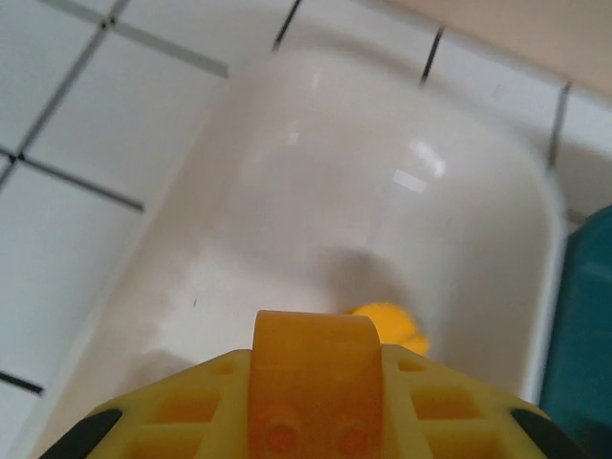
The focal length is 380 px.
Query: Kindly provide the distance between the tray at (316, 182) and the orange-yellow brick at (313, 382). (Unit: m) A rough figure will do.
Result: Approximately 0.16 m.
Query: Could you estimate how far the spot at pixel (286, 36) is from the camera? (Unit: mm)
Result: Looks like 249 mm.
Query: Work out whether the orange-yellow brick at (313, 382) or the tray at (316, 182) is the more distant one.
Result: It would be the tray.
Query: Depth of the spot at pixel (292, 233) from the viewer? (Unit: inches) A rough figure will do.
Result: I'd estimate 8 in.
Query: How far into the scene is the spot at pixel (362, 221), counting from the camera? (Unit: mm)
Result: 220 mm, roughly.
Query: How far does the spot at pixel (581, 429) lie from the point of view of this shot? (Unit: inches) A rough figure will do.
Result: It's about 8 in away.
